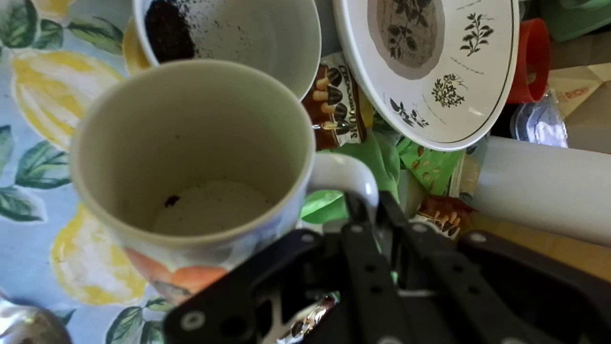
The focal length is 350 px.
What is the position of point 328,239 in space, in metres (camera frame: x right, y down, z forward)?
(0.008, 0.025, 0.128)

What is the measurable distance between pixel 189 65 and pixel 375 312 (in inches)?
4.53

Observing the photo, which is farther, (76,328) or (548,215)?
(548,215)

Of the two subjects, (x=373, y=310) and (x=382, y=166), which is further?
(x=382, y=166)

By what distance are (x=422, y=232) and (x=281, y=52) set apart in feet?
0.798

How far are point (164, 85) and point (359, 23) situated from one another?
29.9 centimetres

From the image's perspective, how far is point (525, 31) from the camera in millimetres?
490

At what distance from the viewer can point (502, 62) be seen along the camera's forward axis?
0.485m

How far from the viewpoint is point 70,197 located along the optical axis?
0.254m

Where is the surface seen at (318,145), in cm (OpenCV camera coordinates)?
(1.2, -2.8, 35.7)

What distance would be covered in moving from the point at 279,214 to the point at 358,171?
0.046 metres

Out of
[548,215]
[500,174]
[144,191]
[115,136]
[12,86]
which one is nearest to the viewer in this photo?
[115,136]

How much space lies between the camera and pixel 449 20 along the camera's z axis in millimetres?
490

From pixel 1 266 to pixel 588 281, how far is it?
0.314 metres

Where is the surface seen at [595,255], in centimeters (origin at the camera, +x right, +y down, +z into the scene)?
(33.2, 9.6, 40.4)

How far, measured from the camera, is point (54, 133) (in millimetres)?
246

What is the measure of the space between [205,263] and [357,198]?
0.223 feet

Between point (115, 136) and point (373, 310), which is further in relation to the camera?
point (115, 136)

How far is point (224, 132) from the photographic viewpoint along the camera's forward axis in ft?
0.559

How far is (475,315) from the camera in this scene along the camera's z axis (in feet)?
0.251

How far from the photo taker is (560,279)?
3.84 inches

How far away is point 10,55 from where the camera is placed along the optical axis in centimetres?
23.0

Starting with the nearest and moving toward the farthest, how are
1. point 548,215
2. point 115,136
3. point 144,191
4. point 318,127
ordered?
point 115,136
point 144,191
point 318,127
point 548,215
